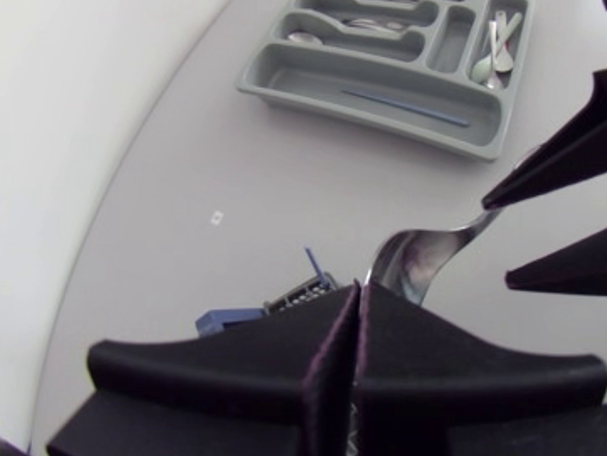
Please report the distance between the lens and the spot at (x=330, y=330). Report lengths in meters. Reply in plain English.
The z-distance from the camera to the spot at (x=330, y=330) is 0.073 meters.
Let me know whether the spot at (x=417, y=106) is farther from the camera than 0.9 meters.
no
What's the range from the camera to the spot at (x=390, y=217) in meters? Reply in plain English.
From the viewpoint of this photo, the spot at (x=390, y=217) is 0.427 meters away.
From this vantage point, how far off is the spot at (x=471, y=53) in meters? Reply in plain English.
From where the picture was taken, the spot at (x=471, y=53) is about 0.401 meters away.
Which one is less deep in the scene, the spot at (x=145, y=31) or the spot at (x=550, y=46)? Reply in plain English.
In the comparison between the spot at (x=145, y=31) and the spot at (x=550, y=46), the closer to the camera is the spot at (x=550, y=46).
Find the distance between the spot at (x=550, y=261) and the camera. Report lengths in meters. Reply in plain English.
In this image, the depth of the spot at (x=550, y=261) is roughly 0.128 meters.
